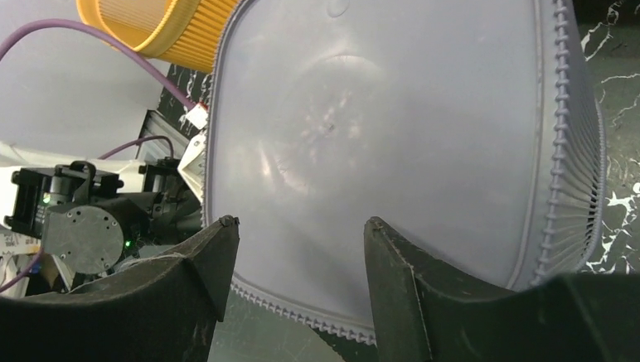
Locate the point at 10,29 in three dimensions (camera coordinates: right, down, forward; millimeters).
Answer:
(-542, -266, 618)

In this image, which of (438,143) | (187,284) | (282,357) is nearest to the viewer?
(187,284)

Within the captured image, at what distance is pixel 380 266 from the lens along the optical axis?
4.35 inches

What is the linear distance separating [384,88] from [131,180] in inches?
20.10

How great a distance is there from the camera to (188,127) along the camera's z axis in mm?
765

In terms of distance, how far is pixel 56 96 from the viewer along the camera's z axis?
71.0 centimetres

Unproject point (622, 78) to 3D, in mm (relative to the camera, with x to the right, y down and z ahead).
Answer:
(294, -100, 348)

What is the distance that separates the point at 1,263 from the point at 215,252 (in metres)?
1.290

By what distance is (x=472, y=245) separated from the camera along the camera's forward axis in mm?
139

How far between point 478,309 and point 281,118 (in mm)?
174

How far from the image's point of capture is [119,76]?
778 millimetres

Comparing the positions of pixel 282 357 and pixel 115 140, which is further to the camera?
pixel 115 140

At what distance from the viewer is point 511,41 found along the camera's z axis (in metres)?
0.137

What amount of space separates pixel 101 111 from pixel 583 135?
87.8cm

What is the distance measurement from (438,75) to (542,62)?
0.039 meters

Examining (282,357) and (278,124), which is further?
(282,357)

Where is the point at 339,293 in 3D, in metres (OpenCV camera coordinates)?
(0.009, 0.055, 0.174)

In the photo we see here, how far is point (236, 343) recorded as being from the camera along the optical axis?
25.17 inches

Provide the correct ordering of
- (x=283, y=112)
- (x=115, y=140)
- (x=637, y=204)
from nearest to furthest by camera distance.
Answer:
1. (x=283, y=112)
2. (x=637, y=204)
3. (x=115, y=140)

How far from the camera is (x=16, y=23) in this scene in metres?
0.620

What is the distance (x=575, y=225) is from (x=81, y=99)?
87.2cm

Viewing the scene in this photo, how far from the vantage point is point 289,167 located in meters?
0.199
